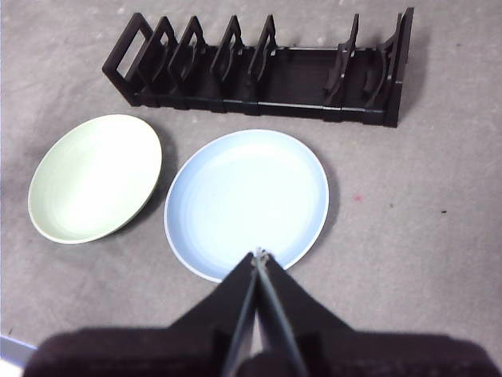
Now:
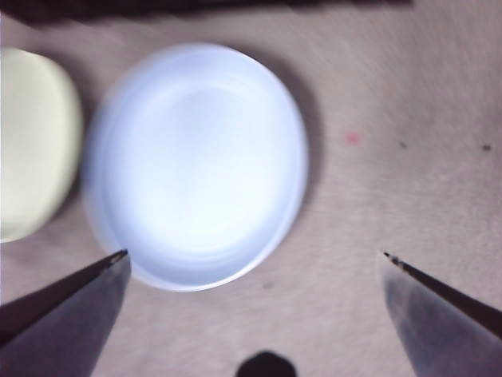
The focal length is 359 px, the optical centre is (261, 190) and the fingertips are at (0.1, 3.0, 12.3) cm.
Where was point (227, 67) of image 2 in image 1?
[279, 144]
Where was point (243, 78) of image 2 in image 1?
[288, 152]
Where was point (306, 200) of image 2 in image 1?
[324, 234]
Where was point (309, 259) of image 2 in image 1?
[323, 275]
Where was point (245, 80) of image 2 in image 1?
[289, 153]
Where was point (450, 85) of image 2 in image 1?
[420, 173]
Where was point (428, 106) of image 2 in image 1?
[407, 184]
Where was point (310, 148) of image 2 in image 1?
[330, 201]
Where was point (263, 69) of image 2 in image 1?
[304, 146]
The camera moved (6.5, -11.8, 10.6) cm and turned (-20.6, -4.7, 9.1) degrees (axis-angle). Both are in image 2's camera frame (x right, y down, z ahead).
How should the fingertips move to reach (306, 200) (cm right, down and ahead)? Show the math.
Match in image 1: (324, 234)
Lens distortion: small
Without the rotation = (324, 234) rotated by (20.6, 4.7, -9.1) degrees = (353, 89)
Disparity in y = 89 - 200 = -111 px
Pixels from centre = 89 - 190 = -101 px
Depth = (focal length * move down - pixels from centre * move ahead) / disparity = (359 * (-11.8) - (-101) * 10.6) / (-111) = (-4236.2 - (-1070.6)) / (-111) = -3165.6 / (-111) = 28.5 cm
Right of the camera = (x - centre x) * depth / focal length = (306 - 261) * 28.5 / 359 = 3.6 cm
Down from the camera = (y - centre y) * depth / focal length = (200 - 190) * 28.5 / 359 = 0.8 cm
From the fingertips = (right, down, depth) - fingertips = (3.6, 0.8, 28.5) - (0.1, 3.0, 12.3) = (3.5, -2.2, 16.2) cm
Between the fingers? no
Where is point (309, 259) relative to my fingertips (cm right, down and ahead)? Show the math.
Match in image 1: (323, 275)
Lens distortion: small
Without the rotation = (323, 275) rotated by (20.6, 4.7, -9.1) degrees = (355, 132)
Disparity in y = 132 - 259 = -127 px
Pixels from centre = 132 - 190 = -58 px
Depth = (focal length * move down - pixels from centre * move ahead) / disparity = (359 * (-11.8) - (-58) * 10.6) / (-127) = (-4236.2 - (-614.8)) / (-127) = -3621.4 / (-127) = 28.5 cm
Right of the camera = (x - centre x) * depth / focal length = (309 - 261) * 28.5 / 359 = 3.8 cm
Down from the camera = (y - centre y) * depth / focal length = (259 - 190) * 28.5 / 359 = 5.5 cm
From the fingertips = (right, down, depth) - fingertips = (3.8, 5.5, 28.5) - (0.1, 3.0, 12.3) = (3.7, 2.5, 16.2) cm
Between the fingers? no
